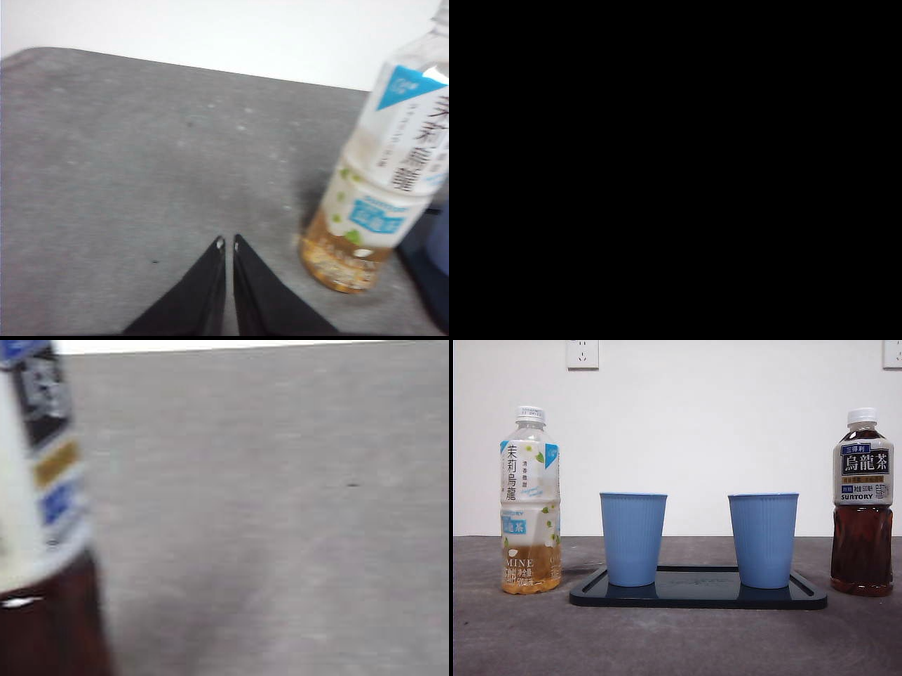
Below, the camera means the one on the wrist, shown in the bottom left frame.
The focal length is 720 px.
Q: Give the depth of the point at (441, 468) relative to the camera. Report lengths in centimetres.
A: 45.8 centimetres from the camera.
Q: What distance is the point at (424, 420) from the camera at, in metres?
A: Its depth is about 0.525 metres.
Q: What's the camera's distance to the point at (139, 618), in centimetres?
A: The depth is 33.6 centimetres.
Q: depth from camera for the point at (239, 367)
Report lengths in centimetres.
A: It's roughly 64.0 centimetres from the lens.
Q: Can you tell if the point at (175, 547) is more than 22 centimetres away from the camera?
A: yes
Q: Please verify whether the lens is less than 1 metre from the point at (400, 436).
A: yes
